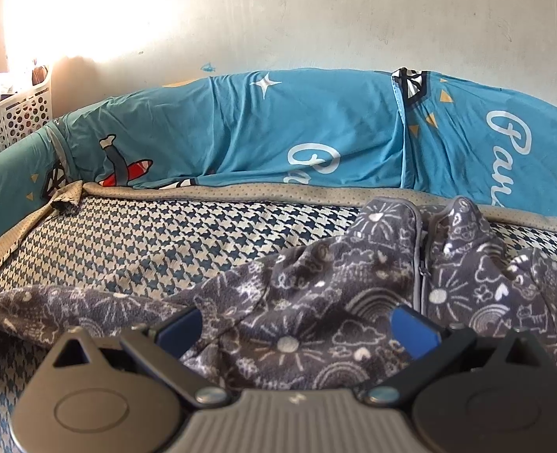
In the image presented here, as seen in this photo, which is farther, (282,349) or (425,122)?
(425,122)

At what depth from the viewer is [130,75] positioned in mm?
519

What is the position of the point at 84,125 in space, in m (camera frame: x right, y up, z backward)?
(-0.415, 0.219, -0.497)

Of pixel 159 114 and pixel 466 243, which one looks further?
pixel 159 114

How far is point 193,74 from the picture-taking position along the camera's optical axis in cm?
49.3

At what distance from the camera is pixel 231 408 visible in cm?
5.5

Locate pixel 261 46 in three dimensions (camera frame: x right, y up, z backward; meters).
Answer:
(-0.033, 0.311, -0.436)

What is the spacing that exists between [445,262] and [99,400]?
0.289 meters

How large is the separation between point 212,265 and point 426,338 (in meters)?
0.259

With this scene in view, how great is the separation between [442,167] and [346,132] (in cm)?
14.3

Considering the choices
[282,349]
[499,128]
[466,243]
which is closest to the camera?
[282,349]

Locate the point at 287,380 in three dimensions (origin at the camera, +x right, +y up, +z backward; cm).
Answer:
(0.5, -10.5, -18.0)

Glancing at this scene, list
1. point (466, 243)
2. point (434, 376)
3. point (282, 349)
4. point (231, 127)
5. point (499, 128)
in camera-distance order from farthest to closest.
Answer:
1. point (231, 127)
2. point (499, 128)
3. point (466, 243)
4. point (282, 349)
5. point (434, 376)

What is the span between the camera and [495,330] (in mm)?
198

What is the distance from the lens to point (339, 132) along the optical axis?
1.260 ft

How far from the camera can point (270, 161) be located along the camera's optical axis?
433 mm

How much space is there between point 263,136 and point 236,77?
4.47 inches

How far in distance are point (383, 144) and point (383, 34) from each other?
0.194 metres

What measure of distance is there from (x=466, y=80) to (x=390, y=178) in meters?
0.212

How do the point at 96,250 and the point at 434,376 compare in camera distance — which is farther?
the point at 96,250

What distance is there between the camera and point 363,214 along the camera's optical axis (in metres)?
0.305

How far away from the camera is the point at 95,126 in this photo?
0.492m

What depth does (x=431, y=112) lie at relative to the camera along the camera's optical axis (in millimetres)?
340
